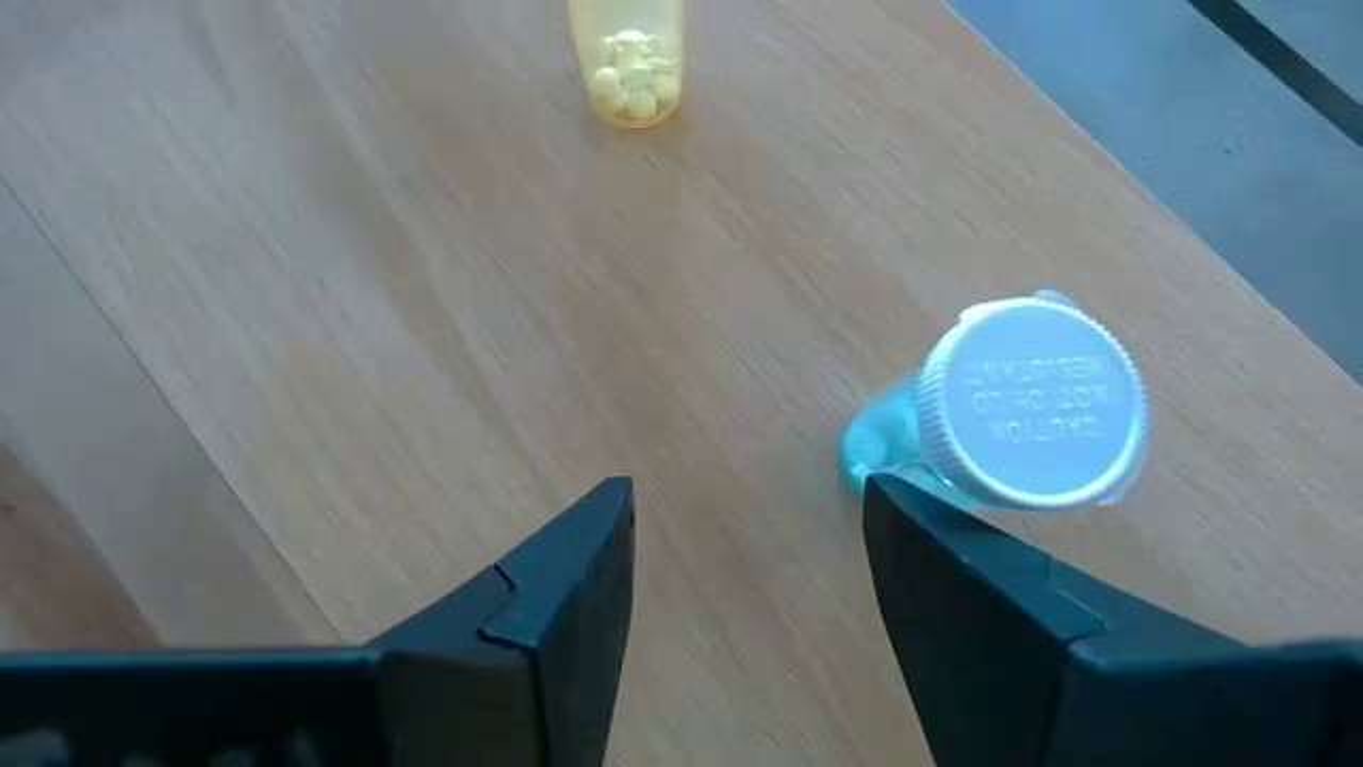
Q: Can the hand, opened 5 cm, get around the cap? Yes or no?
A: Yes
Q: Depth estimate for the cap, please. Round it.
A: 8 cm
